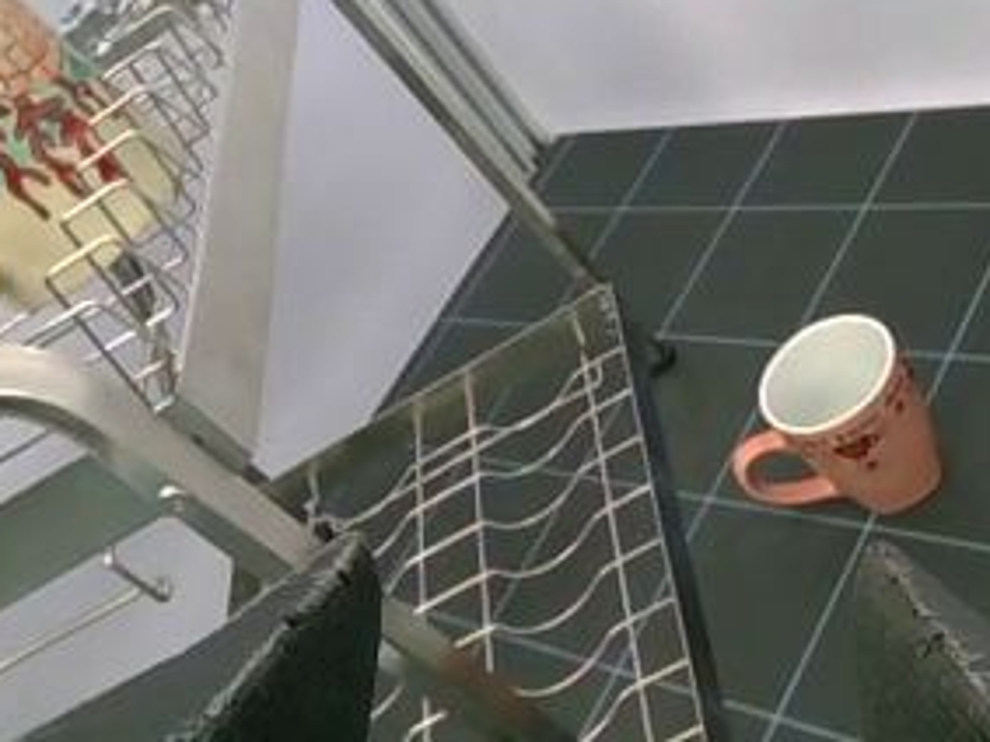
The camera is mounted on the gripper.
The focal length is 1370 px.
Question: Which of the image's two halves, right or left, should you print if you want the part of the rack near (85, 502) in the print? Format: JSON
Answer: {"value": "left"}

Question: Relative to the cup, is the camera's pointing error a rightward one? Format: JSON
Answer: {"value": "no"}

Question: Which way should the camera pan to push the cup further from the centre of the view, left or right? Format: JSON
Answer: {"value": "left"}

